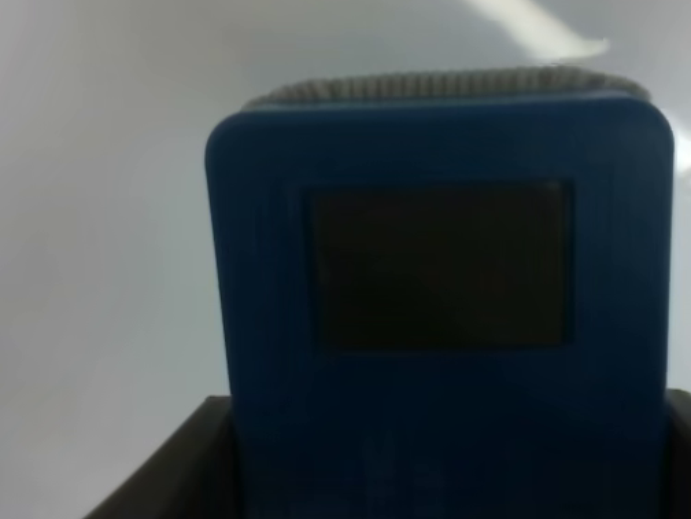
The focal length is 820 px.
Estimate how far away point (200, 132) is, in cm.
18.1
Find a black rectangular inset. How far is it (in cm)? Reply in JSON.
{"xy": [425, 268], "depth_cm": 9.6}
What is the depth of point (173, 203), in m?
0.184
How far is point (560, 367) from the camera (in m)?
0.098
